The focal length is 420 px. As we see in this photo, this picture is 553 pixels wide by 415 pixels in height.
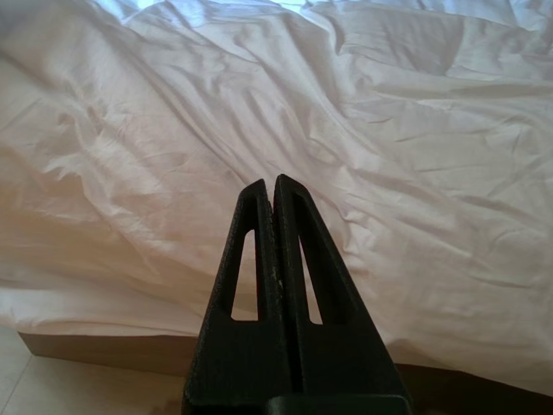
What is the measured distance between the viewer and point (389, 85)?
475 millimetres

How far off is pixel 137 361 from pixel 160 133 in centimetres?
53.8

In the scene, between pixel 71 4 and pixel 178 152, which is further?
pixel 71 4

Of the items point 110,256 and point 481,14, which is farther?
point 481,14

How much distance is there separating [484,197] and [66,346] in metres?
0.727

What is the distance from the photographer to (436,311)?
39.2cm

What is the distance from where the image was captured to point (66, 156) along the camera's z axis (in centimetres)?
40.1

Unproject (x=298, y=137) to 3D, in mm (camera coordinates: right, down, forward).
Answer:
(20, -69, 424)

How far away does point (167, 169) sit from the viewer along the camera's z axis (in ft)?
1.254

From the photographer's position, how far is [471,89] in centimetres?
46.5

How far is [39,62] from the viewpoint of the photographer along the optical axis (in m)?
0.425

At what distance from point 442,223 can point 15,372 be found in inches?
32.45

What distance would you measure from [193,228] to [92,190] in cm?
10.9

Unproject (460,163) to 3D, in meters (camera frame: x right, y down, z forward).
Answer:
(0.168, -0.040, 0.416)

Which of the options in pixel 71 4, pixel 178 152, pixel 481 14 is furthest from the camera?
pixel 481 14

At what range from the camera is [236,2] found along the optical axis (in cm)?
68.1

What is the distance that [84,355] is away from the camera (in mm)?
776

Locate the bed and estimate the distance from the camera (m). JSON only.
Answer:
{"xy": [109, 352], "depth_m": 0.748}
